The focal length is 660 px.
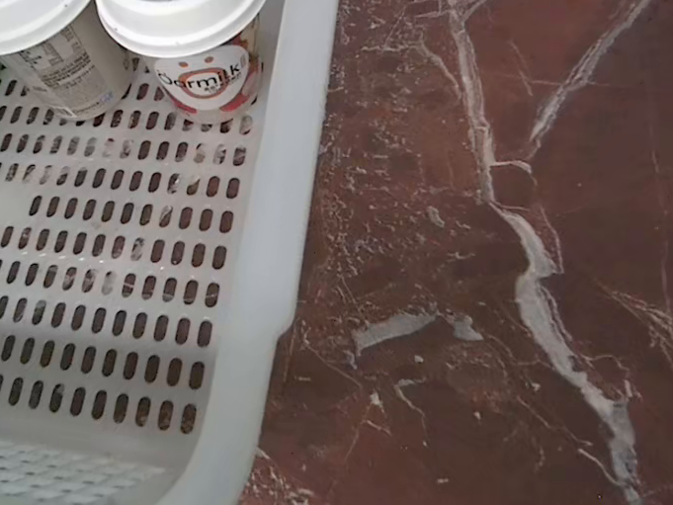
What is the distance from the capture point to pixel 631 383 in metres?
0.262

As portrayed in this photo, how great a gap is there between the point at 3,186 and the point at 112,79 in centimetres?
7.4

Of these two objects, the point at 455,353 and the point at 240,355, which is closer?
the point at 240,355

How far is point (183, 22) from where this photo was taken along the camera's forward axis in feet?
0.790

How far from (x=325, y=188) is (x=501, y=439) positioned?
0.119 meters

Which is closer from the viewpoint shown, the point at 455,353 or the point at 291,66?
the point at 291,66

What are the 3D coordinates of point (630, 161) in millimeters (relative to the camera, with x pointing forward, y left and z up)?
(294, -122, 37)

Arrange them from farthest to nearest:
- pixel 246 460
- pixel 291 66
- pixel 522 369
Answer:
pixel 522 369 → pixel 291 66 → pixel 246 460

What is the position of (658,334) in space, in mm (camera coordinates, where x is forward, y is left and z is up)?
(267, -118, -27)

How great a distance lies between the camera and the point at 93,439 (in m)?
0.263

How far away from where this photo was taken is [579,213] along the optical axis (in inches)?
11.31

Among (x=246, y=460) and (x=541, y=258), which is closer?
(x=246, y=460)

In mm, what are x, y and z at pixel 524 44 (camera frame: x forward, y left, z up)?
(321, -88, 93)

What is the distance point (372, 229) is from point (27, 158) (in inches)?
6.87

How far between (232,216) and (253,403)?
5.60 inches

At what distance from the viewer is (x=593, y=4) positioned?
32.6cm

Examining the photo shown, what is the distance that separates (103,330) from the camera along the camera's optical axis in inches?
11.01

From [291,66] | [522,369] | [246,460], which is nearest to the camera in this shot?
[246,460]

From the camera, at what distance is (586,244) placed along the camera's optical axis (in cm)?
28.2

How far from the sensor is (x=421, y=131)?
309mm

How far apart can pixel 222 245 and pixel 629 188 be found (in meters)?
0.171

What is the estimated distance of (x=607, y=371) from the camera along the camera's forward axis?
0.865 feet
